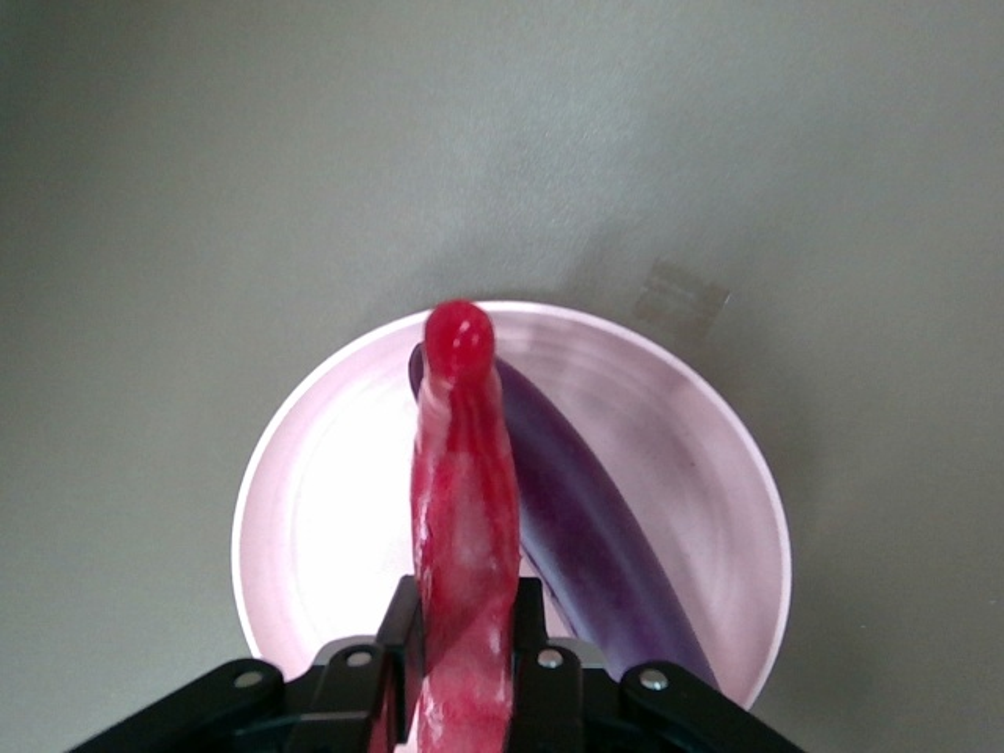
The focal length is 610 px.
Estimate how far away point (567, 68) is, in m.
0.21
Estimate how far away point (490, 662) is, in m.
0.15
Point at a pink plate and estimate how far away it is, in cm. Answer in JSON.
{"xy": [328, 504], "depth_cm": 23.3}
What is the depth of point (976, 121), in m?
0.20
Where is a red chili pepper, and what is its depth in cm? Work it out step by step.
Location: (458, 504)
Opposite edges: (413, 528), (518, 525)
Apparent size = sqrt((518 - 413)**2 + (528 - 525)**2) = 105 px
Physical size ~ 2.5 cm
Depth = focal length * physical size / apparent size = 610 * 2.5 / 105 = 14.5 cm
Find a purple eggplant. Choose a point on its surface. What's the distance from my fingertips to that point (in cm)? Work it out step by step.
Where the fingertips would meet: pixel (468, 613), depth ~ 16.4 cm
Purple eggplant: pixel (589, 526), depth ~ 18.0 cm
Ahead = object depth - fingertip depth = 18.0 - 16.4 = 1.6 cm
Right of the fingertips ~ 3.5 cm
Down from the fingertips ~ -2.0 cm
Total distance = sqrt(ahead**2 + right**2 + down**2) = sqrt(1.6**2 + 3.5**2 + (-2.0)**2) = 4.3 cm
